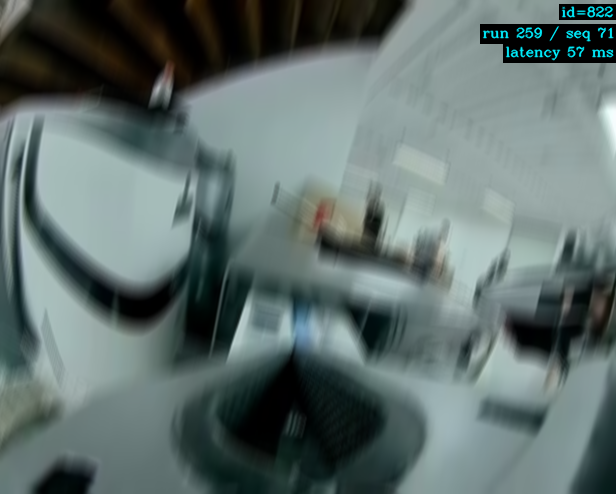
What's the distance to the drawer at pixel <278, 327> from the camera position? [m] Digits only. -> 0.26
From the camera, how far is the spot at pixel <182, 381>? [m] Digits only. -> 0.06
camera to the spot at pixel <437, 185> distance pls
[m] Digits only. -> 4.69
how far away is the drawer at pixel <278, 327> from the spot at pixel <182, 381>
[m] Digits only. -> 0.20
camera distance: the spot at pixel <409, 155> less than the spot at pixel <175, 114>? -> No.
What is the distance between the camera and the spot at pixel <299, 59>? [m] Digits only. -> 1.31
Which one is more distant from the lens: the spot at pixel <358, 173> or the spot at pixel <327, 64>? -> spot at pixel <358, 173>
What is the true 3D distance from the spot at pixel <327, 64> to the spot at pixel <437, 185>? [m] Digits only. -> 4.49
